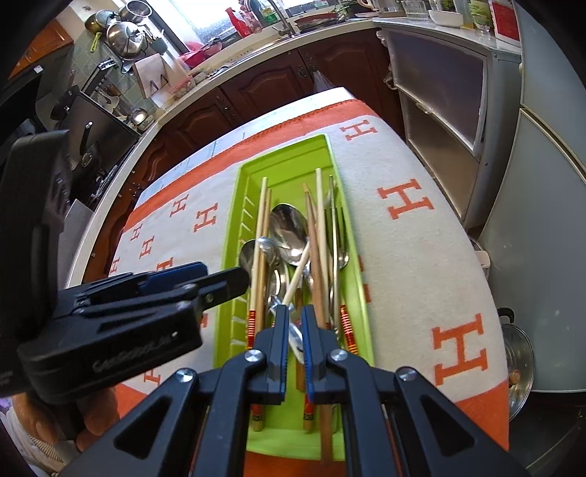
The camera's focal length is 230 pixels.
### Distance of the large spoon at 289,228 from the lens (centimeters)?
20.6 cm

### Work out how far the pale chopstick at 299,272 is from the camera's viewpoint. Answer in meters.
0.182 m

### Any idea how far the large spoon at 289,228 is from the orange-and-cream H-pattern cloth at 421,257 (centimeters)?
12.2 cm

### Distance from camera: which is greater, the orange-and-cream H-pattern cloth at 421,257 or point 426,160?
Point 426,160

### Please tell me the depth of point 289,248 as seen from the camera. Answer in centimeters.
20.2 cm

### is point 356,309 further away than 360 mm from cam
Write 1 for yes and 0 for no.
0

